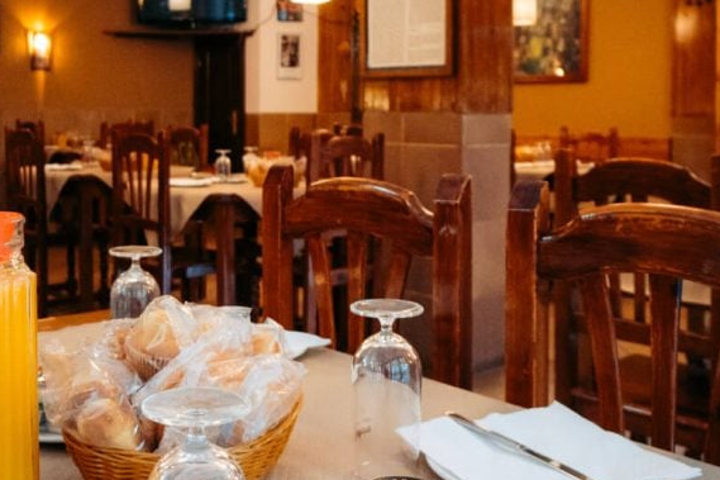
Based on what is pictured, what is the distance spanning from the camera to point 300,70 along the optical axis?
9921mm

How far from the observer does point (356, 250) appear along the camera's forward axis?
1.65 m

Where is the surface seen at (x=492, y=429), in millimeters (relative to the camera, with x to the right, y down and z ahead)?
(149, 214, 1089)

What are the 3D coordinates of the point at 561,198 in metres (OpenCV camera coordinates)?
(0.56, -0.12, 2.74)

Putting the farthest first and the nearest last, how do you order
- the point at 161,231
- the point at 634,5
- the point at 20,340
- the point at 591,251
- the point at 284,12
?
the point at 284,12
the point at 634,5
the point at 161,231
the point at 591,251
the point at 20,340

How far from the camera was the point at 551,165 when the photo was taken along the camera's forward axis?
6.48m

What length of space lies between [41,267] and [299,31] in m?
5.49

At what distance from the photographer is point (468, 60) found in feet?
13.6

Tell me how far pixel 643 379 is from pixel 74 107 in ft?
26.4

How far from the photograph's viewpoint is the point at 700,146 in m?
7.52

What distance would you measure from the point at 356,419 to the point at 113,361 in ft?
0.94

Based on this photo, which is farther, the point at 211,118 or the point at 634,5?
the point at 211,118

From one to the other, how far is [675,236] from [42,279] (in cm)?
436

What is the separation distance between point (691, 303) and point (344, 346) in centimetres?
129

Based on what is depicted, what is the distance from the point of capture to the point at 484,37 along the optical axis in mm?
4216

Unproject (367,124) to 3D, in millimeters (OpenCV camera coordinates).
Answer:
(33, -548, 4608)

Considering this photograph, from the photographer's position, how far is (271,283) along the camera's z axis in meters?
1.74

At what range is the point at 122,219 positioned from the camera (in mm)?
4464

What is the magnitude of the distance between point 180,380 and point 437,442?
30 centimetres

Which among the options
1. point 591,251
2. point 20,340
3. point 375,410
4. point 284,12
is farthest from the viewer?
point 284,12

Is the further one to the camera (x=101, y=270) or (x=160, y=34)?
(x=160, y=34)

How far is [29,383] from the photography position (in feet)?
2.69

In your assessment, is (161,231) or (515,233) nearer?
(515,233)
